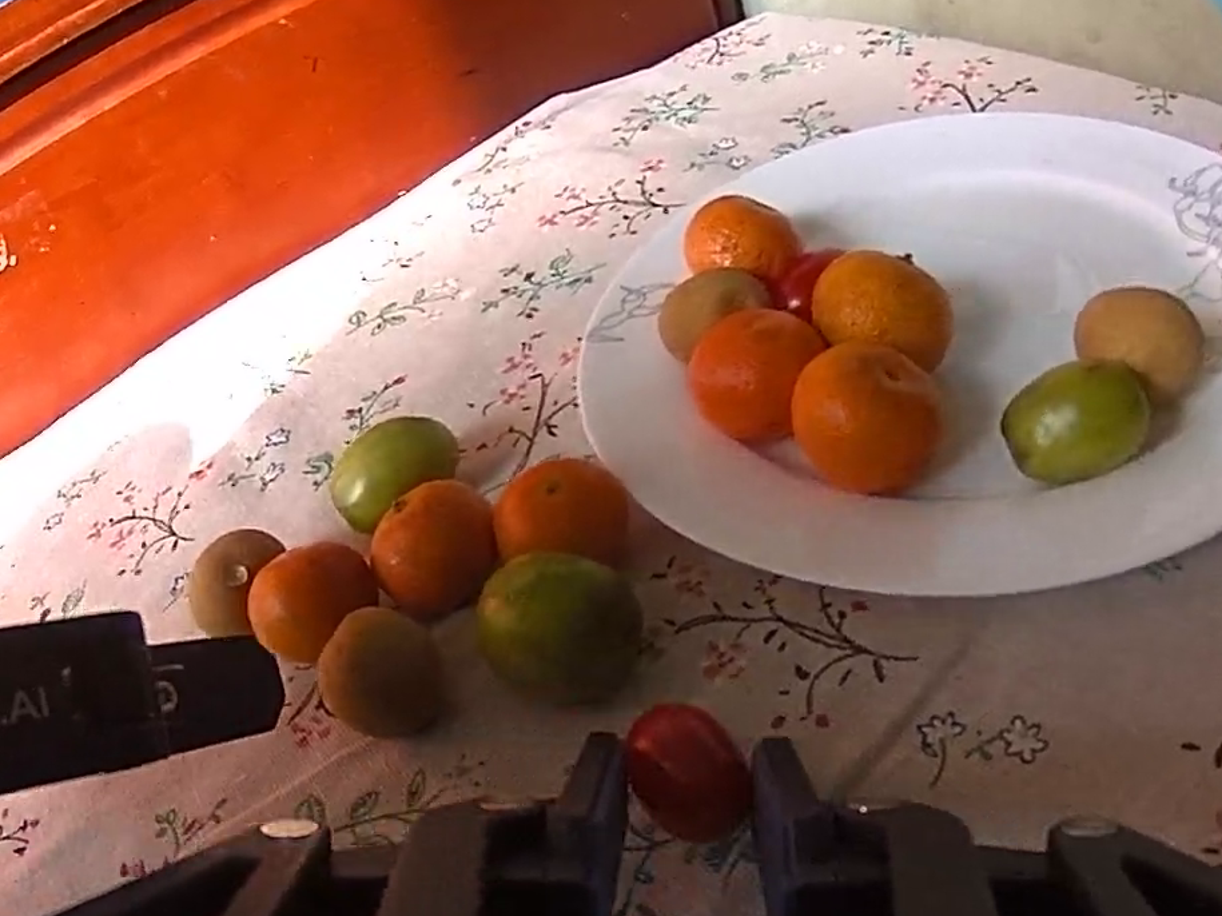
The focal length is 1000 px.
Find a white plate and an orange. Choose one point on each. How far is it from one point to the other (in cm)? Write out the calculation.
White plate: pixel (1027, 215), depth: about 27.4 cm
Orange: pixel (864, 402), depth: about 19.7 cm
Gap across the image: about 9.5 cm
Depth gap = 27.4 - 19.7 = 7.7 cm
Distance = sqrt(gap across the image^2 + depth gap^2) = sqrt(9.5^2 + 7.7^2) = 12.2 cm
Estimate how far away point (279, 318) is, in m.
0.370
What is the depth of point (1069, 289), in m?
0.246
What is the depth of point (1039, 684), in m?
0.174
